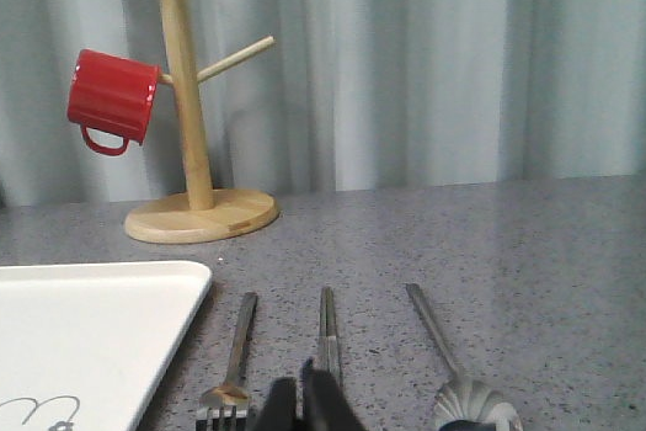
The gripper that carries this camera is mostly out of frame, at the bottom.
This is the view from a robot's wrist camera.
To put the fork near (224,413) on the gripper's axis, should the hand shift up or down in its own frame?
down
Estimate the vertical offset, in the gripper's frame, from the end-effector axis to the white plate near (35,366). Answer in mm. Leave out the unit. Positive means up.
-111
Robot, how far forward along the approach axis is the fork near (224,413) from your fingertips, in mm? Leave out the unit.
130
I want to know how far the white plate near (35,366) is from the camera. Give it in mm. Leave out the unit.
348
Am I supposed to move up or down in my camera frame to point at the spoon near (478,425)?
down
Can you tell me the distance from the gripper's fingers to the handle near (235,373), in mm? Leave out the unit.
214
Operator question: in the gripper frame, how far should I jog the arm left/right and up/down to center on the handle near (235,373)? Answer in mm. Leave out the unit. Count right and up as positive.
(-35, -103)
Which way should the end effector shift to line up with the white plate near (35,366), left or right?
left
